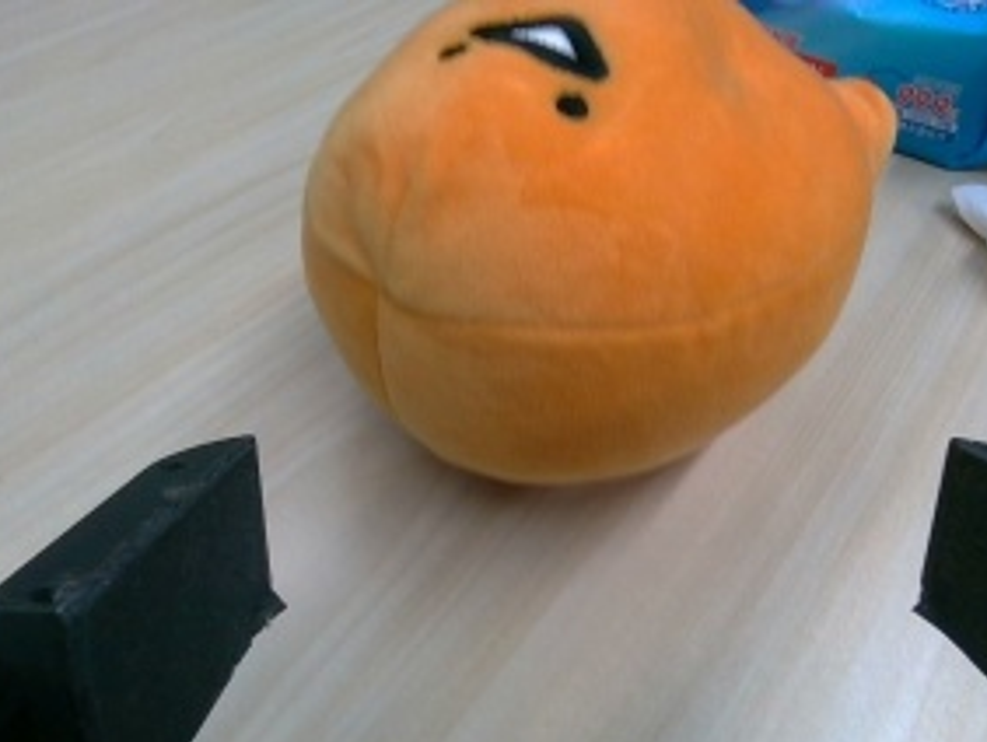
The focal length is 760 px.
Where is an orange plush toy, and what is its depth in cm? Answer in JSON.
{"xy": [593, 180], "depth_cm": 12.9}
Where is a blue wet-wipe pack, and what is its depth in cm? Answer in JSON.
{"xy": [953, 54], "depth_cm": 28.8}
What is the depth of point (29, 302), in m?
0.235
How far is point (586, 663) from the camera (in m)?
0.175
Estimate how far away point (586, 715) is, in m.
0.168
